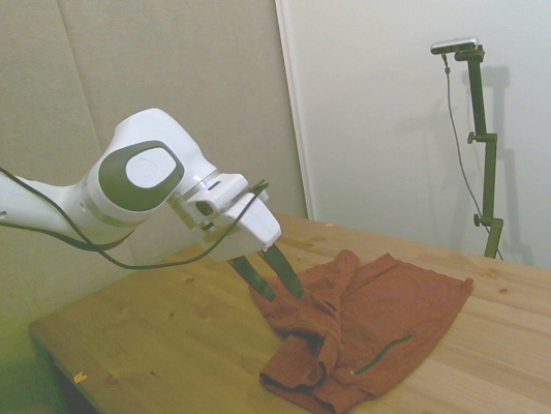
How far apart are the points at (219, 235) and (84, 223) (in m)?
0.183
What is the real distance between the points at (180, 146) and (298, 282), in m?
0.268
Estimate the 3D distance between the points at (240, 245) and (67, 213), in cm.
23.0
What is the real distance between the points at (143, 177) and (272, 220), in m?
0.177
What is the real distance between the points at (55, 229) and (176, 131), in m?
0.198
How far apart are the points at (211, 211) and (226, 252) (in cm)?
11.0
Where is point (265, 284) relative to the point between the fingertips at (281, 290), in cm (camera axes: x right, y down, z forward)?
-3.1, -0.1, 2.9
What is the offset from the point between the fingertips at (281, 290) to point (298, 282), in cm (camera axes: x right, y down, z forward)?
2.9, -2.3, -3.2
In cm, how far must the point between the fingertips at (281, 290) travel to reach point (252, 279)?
5.5
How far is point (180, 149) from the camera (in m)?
0.580
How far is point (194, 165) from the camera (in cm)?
59.0
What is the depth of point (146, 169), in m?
0.505
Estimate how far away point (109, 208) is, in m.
0.498
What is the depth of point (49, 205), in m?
0.519
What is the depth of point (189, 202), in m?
0.575
